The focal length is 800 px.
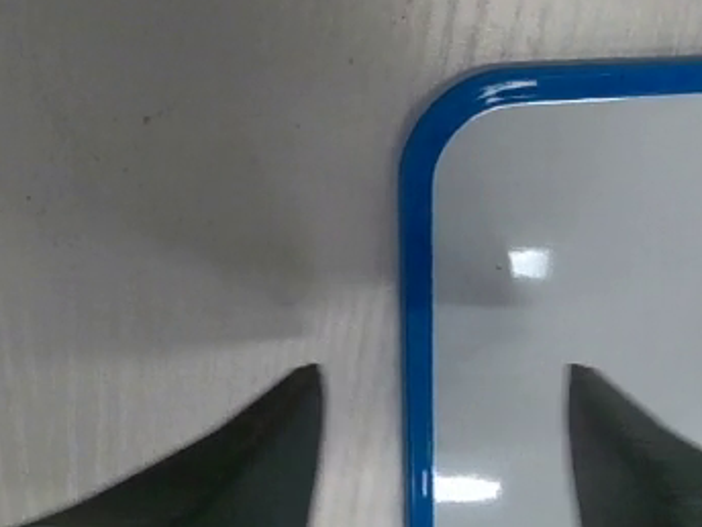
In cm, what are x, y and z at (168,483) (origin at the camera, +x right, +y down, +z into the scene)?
(-2.0, 2.4, 9.1)

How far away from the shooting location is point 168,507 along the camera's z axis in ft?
0.28

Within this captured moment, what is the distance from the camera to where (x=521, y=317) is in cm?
16.8

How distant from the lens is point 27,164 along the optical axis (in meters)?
0.14

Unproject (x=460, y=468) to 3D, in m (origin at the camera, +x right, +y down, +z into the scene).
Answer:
(0.025, 0.048, 0.183)

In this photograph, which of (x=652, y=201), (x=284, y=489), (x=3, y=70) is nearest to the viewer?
(x=284, y=489)

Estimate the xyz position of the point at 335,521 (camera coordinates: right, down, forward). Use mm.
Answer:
(-3, 60, 186)

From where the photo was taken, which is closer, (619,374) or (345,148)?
(345,148)

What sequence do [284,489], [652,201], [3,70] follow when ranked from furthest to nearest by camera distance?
1. [652,201]
2. [3,70]
3. [284,489]

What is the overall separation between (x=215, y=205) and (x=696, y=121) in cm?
9.6

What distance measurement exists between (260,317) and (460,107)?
0.186 feet

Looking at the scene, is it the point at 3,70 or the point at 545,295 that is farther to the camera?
the point at 545,295

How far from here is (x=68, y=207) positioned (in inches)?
5.85

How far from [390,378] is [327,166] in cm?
4.9

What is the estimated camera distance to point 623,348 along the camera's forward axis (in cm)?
17.5

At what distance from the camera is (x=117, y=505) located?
0.281 feet

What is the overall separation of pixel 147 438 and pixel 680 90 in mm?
128

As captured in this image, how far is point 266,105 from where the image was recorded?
0.476 feet

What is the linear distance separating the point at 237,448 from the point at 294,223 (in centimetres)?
6.1

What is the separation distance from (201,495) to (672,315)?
12.4cm

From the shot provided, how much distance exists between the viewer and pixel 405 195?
0.15m

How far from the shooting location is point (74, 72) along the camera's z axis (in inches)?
5.51

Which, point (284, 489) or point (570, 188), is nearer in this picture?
point (284, 489)
